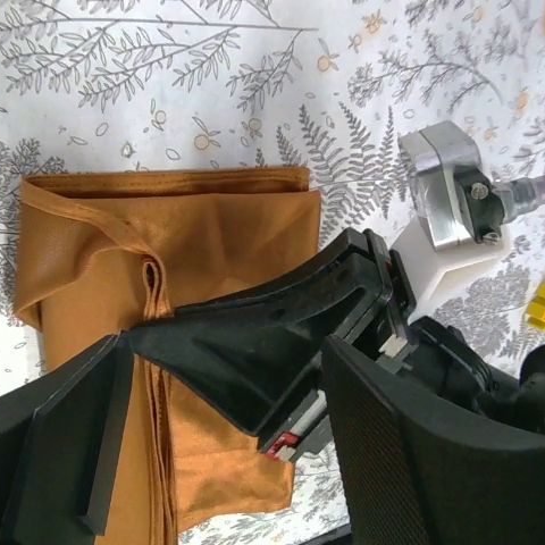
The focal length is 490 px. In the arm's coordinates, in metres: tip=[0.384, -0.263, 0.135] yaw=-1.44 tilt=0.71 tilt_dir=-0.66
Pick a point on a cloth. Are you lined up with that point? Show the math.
Cloth: pixel (145, 243)
Spot straight below the gripper: (116, 247)
Offset right in the image ≈ 0.015 m
Offset up in the image ≈ -0.002 m
Image right, in the arm's axes = (cos(yaw), sin(yaw)) = (cos(-1.44), sin(-1.44)) = (0.130, -0.991)
Image up, in the arm's axes = (-sin(yaw), cos(yaw)) = (0.991, 0.130)
Move = offset right × image right + offset up × image up = 0.015 × (0.130, -0.991) + (-0.002) × (0.991, 0.130) = (0.000, -0.015) m
Target = tip + move = (0.384, -0.263) + (0.000, -0.015) = (0.384, -0.278) m
Length of the move = √(0.000² + (-0.015)²) = 0.015 m
Lined up (within 0.02 m)? 0.015 < 0.02, so yes
